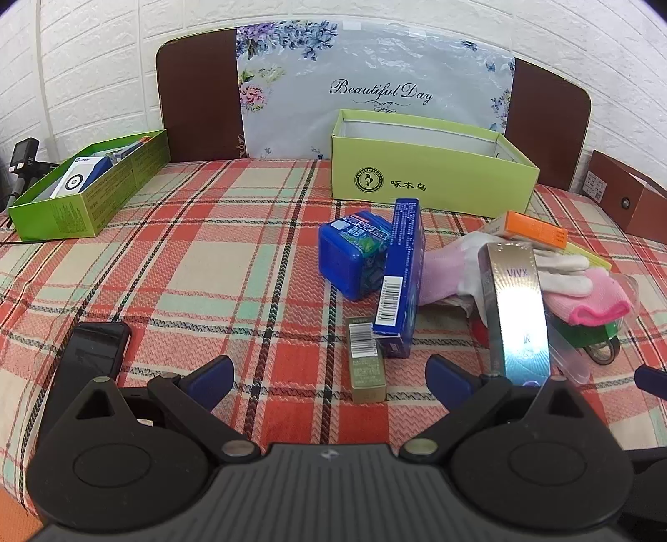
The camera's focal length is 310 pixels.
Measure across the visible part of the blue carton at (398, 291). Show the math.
Actual size ≈ 12.0 cm
Endpoints: (388, 356), (413, 198)
Size in the image = √((413 - 388)² + (356 - 198)²) = 160 px
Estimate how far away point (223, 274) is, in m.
0.294
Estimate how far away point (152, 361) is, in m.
0.214
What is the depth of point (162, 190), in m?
0.433
